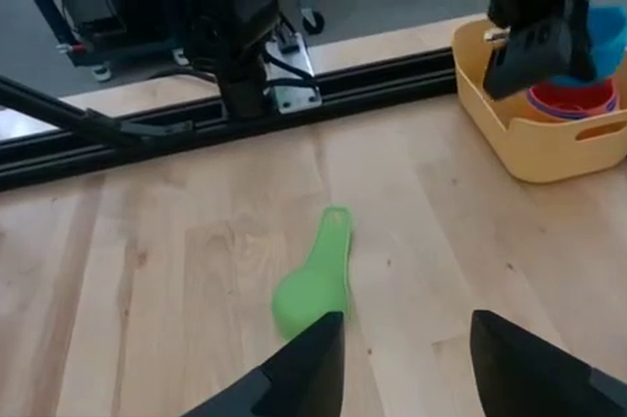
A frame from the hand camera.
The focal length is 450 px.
(1) Considering only down and up in the image, which one brings the gripper closer to the red cup near column 569, row 96?
Solution: Up
(2) How should the gripper move sideways to line up with the yellow-orange basket near column 569, row 139: to the left or to the right?
Solution: Right
(3) Gripper fixed: must the red cup near column 569, row 96 move left to align with it? Yes or no?
Solution: Yes
